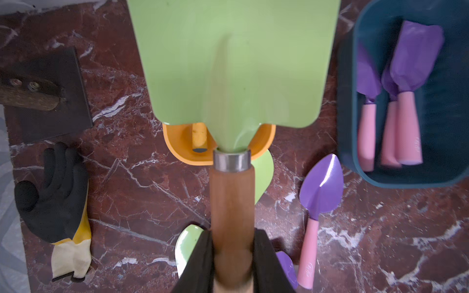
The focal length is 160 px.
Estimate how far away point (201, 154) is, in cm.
26.5
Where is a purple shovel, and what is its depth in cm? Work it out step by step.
Position in the image: (421, 41)
Endpoints: (398, 161), (422, 24)
Size in the image = √((422 - 398)² + (161 - 24)²) = 139 px
Real size ≈ 20.1 cm
Distance from the camera = focal length · real size / size in the image = 160 · 20.1 / 139 = 23.1 cm
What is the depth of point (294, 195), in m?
0.303
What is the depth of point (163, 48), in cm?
6.3
